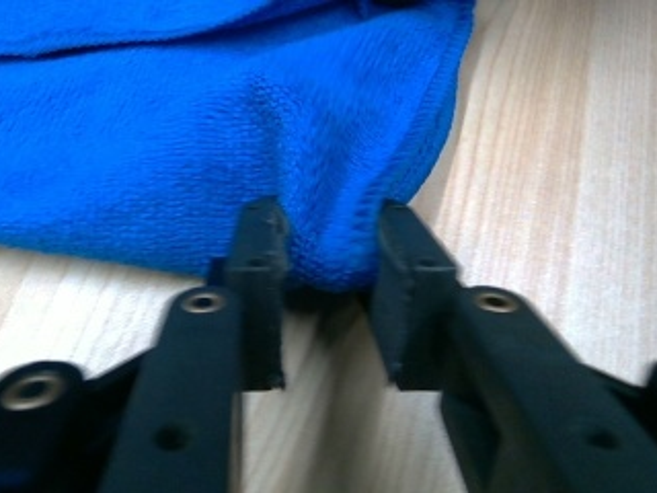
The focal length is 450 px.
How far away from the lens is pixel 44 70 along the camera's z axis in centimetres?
13.2

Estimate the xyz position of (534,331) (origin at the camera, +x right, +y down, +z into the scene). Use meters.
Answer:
(0.030, 0.013, 0.068)

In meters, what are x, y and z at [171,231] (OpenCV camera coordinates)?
(-0.036, -0.004, 0.099)

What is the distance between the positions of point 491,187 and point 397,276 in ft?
0.204

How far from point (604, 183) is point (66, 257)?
14.5 cm

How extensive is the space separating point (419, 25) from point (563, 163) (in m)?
0.059

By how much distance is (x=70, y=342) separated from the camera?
0.102 metres

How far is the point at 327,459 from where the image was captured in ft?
0.308

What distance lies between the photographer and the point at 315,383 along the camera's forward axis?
0.101 meters

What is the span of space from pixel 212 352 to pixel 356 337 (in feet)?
0.164

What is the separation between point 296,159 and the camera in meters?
0.100

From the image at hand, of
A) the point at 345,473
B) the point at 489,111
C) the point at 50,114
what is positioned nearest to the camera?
the point at 345,473

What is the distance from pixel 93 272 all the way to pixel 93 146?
3.3 cm

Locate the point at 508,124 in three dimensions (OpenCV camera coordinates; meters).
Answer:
(0.053, -0.037, 0.138)

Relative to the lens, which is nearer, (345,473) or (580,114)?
(345,473)

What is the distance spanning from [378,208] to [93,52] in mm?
113

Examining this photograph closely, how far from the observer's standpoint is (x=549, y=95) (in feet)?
0.474

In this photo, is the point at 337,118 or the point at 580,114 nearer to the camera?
the point at 337,118

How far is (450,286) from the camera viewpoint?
2.99 inches

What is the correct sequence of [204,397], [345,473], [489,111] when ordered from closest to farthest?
[204,397], [345,473], [489,111]

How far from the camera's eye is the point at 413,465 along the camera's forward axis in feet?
0.309

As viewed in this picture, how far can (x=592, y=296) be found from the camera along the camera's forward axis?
0.113 m

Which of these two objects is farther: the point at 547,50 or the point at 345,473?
the point at 547,50
